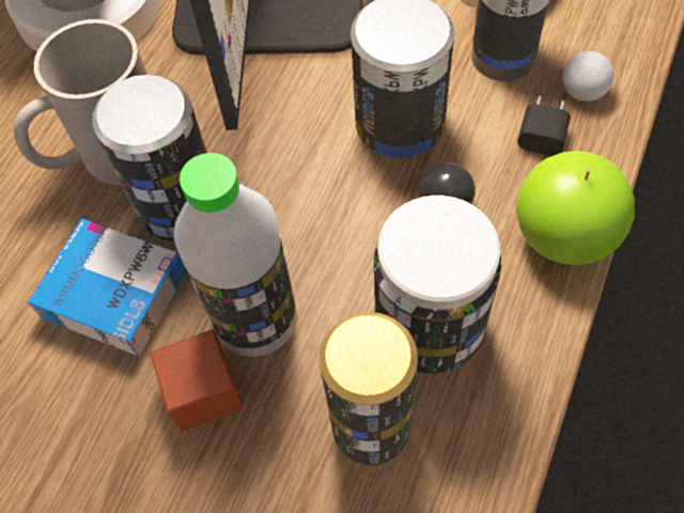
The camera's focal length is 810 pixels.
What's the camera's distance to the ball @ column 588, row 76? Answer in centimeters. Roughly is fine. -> about 65 cm
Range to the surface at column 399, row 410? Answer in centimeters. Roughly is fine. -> about 45 cm
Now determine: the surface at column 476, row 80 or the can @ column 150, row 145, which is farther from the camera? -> the surface at column 476, row 80
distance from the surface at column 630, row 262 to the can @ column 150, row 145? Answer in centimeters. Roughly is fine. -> about 97 cm
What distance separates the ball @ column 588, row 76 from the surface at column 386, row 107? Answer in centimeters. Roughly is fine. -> about 17 cm
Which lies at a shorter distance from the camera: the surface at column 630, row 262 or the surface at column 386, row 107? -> the surface at column 386, row 107
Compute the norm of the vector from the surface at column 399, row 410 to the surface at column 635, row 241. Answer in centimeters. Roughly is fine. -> about 98 cm
